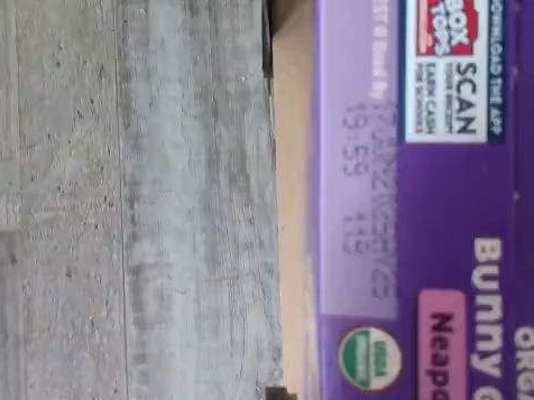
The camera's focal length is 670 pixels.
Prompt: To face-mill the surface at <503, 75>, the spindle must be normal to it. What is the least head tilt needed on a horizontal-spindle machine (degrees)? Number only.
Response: 90

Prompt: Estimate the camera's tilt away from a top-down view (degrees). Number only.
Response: 1

